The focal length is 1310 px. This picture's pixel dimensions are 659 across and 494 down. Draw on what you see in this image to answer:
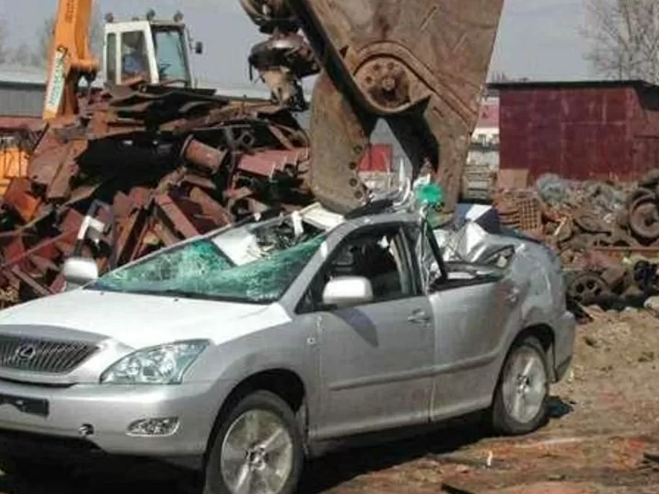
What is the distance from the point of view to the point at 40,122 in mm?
18890

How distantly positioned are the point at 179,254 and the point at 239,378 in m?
1.78

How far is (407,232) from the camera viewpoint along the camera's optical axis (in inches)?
347

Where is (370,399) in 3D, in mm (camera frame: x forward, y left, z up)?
(8092, -253, -943)

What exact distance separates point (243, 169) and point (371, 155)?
623 centimetres

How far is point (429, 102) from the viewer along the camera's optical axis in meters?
11.0

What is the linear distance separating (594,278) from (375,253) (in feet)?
25.2

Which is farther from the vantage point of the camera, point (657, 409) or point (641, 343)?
point (641, 343)

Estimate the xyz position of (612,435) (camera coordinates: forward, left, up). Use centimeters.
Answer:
(1005, -217, -144)

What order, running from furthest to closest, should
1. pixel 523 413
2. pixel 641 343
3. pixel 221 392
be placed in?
1. pixel 641 343
2. pixel 523 413
3. pixel 221 392

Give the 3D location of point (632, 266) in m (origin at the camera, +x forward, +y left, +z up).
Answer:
(16.62, -3.84, -0.24)

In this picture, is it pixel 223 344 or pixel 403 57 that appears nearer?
pixel 223 344

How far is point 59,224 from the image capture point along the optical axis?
1609cm

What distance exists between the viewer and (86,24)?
21.7 m

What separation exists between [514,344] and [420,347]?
1.49m

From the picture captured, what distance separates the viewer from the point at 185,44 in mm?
22165

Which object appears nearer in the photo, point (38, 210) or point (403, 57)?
point (403, 57)

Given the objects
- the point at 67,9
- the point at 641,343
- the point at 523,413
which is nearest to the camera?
the point at 523,413

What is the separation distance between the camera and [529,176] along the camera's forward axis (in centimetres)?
4220

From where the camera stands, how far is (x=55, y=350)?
7.10 metres

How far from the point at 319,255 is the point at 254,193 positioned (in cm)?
750

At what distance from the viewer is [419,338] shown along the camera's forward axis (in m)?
8.48

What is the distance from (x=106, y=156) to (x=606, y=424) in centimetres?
805
